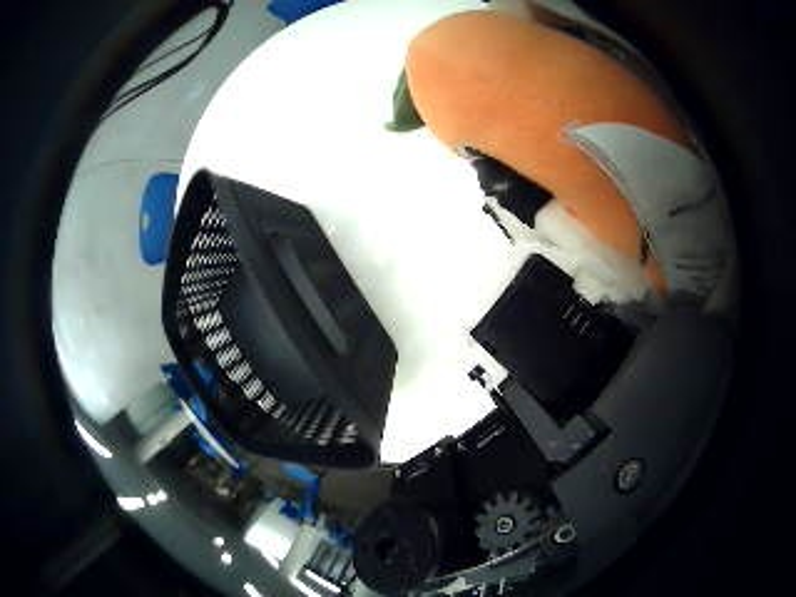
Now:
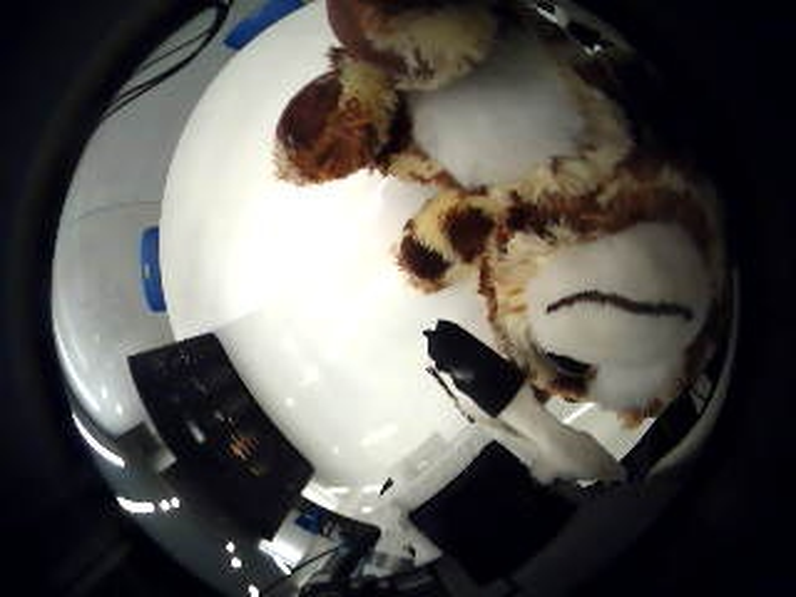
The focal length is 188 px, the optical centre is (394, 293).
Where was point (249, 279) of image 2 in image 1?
[399, 136]
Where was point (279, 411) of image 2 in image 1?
[384, 269]
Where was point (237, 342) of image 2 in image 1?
[348, 197]
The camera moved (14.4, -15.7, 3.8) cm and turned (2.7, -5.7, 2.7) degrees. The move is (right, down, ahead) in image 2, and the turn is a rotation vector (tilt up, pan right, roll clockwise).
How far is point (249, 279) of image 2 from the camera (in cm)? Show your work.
Same point in image 1: (399, 136)
Lens distortion: too large to triangulate
Depth by eye ≈ 14.2 cm
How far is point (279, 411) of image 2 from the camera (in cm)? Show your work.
Same point in image 1: (384, 269)
Lens distortion: too large to triangulate
Depth by eye ≈ 17.7 cm
